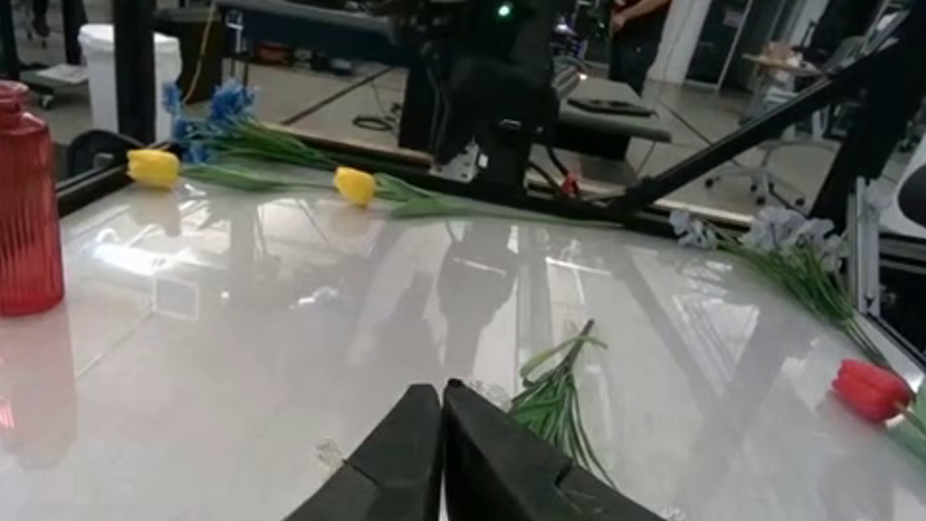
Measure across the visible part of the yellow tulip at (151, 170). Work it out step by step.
Real size ≈ 4.6 cm
Edges: (127, 170), (177, 170)
Size in pixels = 177 − 127 = 50 px
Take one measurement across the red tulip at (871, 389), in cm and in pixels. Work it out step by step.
Real size ≈ 3.4 cm
Edges: (860, 414), (882, 369)
Size in pixels = √((882 − 860)² + (414 − 369)²) = 50 px
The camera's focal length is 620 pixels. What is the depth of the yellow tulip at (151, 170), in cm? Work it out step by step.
Distance = focal length × real size ÷ size in pixels = 620 × 4.6 ÷ 50 = 57.0 cm
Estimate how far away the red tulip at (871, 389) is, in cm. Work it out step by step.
Distance = focal length × real size ÷ size in pixels = 620 × 3.4 ÷ 50 = 42.2 cm
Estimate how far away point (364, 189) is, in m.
0.655
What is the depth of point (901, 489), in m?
0.363
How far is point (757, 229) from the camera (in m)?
0.686
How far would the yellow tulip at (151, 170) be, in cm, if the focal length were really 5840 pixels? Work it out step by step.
Distance = focal length × real size ÷ size in pixels = 5840 × 4.6 ÷ 50 = 537.3 cm
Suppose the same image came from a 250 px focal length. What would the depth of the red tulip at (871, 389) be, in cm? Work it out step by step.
Distance = focal length × real size ÷ size in pixels = 250 × 3.4 ÷ 50 = 17.0 cm
